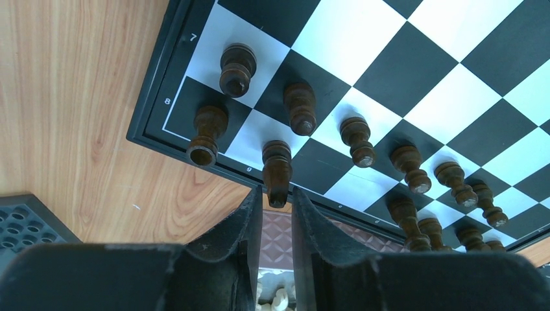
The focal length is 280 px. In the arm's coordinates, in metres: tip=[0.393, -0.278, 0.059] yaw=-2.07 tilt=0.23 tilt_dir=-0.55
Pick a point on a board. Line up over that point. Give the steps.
Board: at (432, 66)
Going straight down, the gripper lands at: (277, 163)
Gap right in the image ~ 0.072 m
Gap up in the image ~ 0.061 m
Image right, in the arm's axes = (cos(yaw), sin(yaw)) = (cos(-2.07), sin(-2.07)) = (-0.479, -0.878)
Image up, in the arm's axes = (-sin(yaw), cos(yaw)) = (0.878, -0.479)
Move = gap right * image right + gap up * image up = 0.072 * (-0.479, -0.878) + 0.061 * (0.878, -0.479) = (0.019, -0.092) m
Goal = tip + move = (0.393, -0.278) + (0.019, -0.092) = (0.412, -0.370) m
Distance to move = sqrt(0.019**2 + (-0.092)**2) = 0.094 m
Lined up before moving (within 0.02 m)? 0.094 >= 0.02, so no
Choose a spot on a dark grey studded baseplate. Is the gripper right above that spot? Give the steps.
Dark grey studded baseplate: at (31, 227)
Going straight down, the gripper lands at: (277, 163)
Gap right in the image ~ -0.189 m
Gap up in the image ~ -0.073 m
Image right, in the arm's axes = (cos(yaw), sin(yaw)) = (cos(-2.07), sin(-2.07)) = (-0.479, -0.878)
Image up, in the arm's axes = (-sin(yaw), cos(yaw)) = (0.878, -0.479)
Move = gap right * image right + gap up * image up = -0.189 * (-0.479, -0.878) + (-0.073) * (0.878, -0.479) = (0.026, 0.201) m
Goal = tip + move = (0.393, -0.278) + (0.026, 0.201) = (0.419, -0.077) m
Distance to move = sqrt(0.026**2 + 0.201**2) = 0.203 m
Lined up (within 0.02 m)? 0.203 >= 0.02, so no
